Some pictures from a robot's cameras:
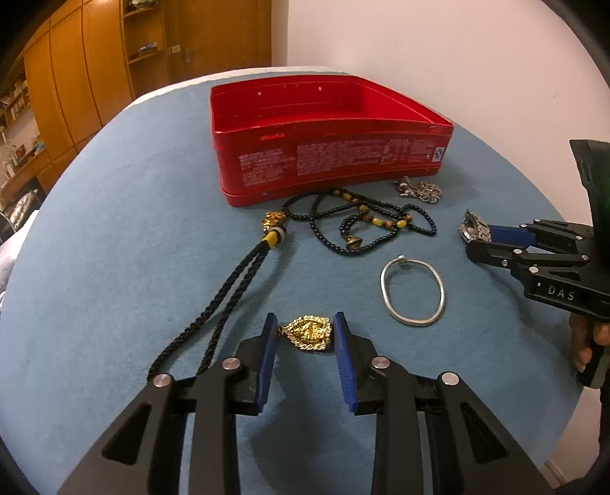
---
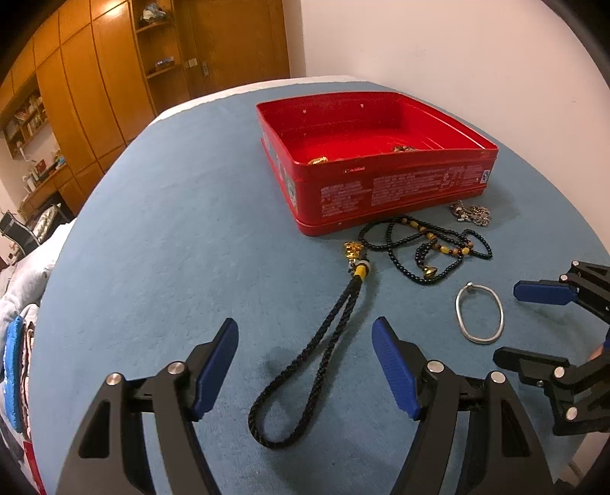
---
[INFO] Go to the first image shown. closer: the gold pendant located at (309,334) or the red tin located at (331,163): The gold pendant.
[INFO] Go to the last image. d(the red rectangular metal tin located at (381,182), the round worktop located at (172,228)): 20.8 centimetres.
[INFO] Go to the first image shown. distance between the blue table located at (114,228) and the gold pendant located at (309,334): 20.5 centimetres.
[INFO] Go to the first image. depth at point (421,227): 17.7 centimetres.
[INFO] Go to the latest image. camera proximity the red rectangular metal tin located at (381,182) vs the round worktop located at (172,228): The red rectangular metal tin.
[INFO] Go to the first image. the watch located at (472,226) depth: 16.7 centimetres.
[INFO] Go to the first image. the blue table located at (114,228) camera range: 17.0 centimetres.
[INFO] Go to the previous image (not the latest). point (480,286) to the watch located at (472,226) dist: 5.8 centimetres.
